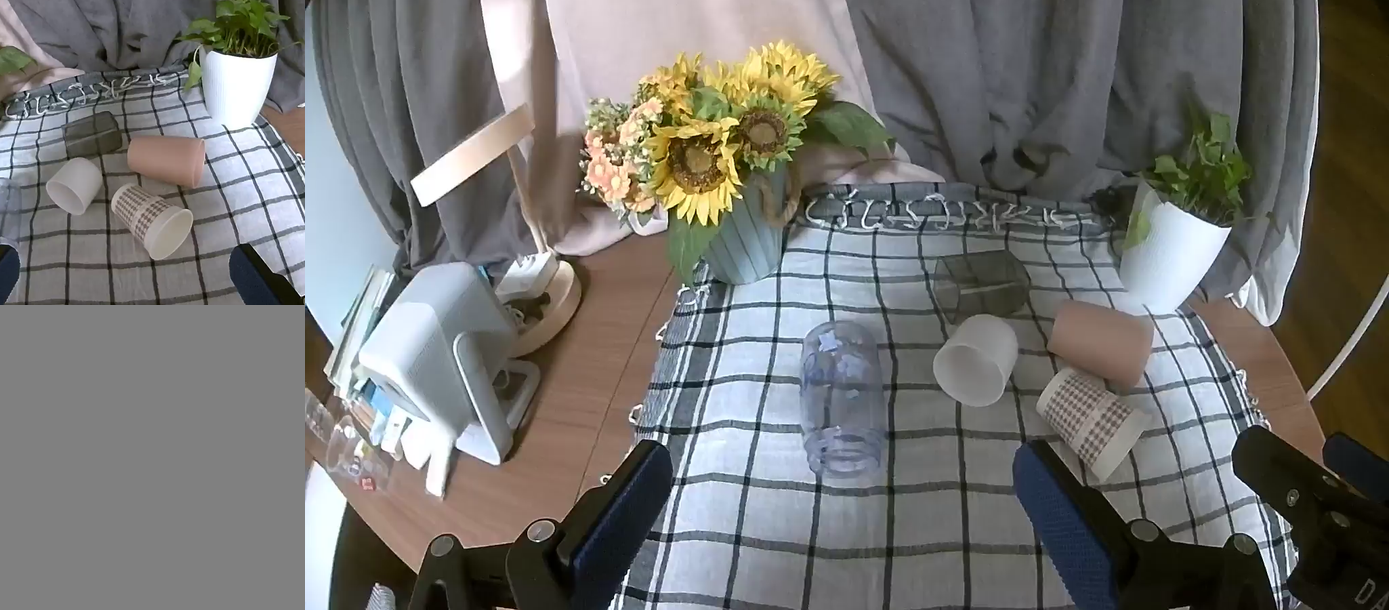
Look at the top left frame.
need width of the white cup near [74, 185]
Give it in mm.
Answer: 63 mm.
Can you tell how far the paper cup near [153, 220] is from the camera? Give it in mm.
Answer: 294 mm.
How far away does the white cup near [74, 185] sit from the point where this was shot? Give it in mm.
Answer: 350 mm.
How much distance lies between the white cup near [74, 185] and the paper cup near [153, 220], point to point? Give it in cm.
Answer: 12.0 cm.
